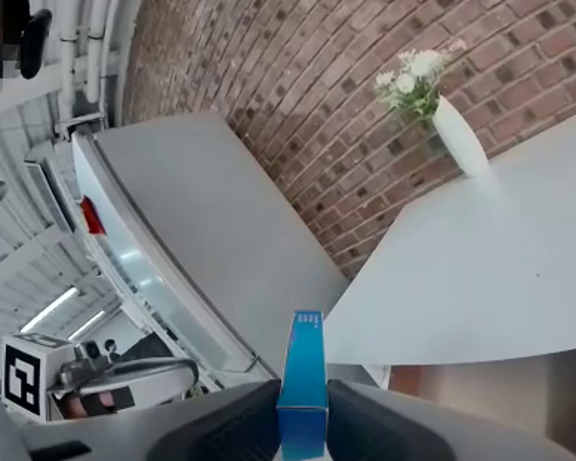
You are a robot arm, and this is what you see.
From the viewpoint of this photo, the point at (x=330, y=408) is 77mm away.
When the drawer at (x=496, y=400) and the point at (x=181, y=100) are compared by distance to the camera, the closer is the drawer at (x=496, y=400).
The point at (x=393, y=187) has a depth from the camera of 671mm.
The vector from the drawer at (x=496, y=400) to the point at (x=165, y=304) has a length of 833mm.
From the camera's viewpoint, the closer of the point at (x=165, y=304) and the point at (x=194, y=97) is the point at (x=165, y=304).
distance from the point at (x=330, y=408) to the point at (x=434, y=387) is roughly 373mm
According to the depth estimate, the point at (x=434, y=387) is 284mm from the camera.
